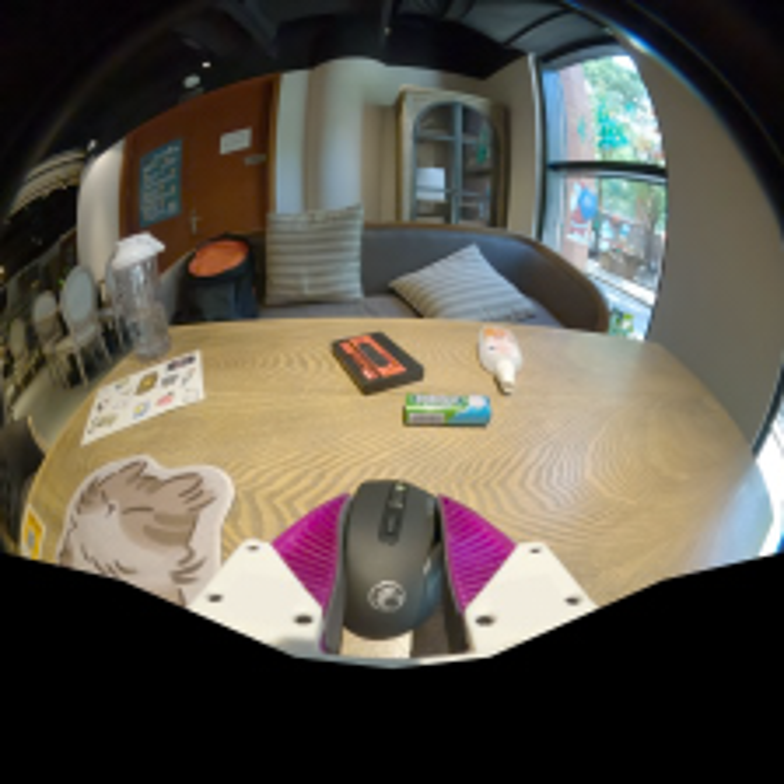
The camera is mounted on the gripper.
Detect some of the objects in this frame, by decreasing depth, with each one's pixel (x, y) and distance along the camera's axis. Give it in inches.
wooden display cabinet: [453, 145], 67.1 in
striped pillow: [313, 257], 45.9 in
striped pillow: [463, 285], 44.8 in
gray sofa: [561, 295], 44.2 in
white plastic bottle: [498, 348], 16.0 in
black cassette tape: [376, 362], 15.0 in
green battery pack: [418, 411], 11.9 in

